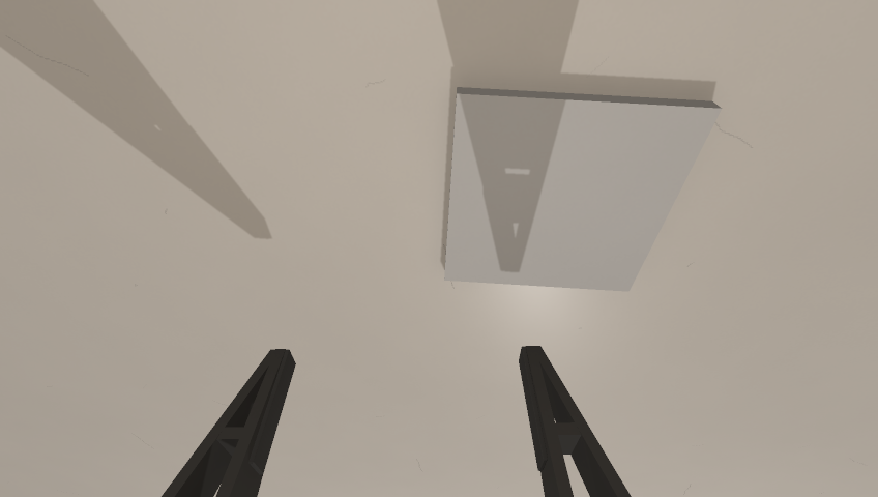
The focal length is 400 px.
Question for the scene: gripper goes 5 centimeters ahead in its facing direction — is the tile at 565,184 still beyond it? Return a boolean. false
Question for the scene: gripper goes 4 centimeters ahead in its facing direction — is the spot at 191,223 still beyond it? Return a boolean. false
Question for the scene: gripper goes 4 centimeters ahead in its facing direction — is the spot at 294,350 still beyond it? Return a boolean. false
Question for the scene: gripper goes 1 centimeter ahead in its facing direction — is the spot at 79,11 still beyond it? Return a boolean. true
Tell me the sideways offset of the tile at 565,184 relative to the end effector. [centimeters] right 4
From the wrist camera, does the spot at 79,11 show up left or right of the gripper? left
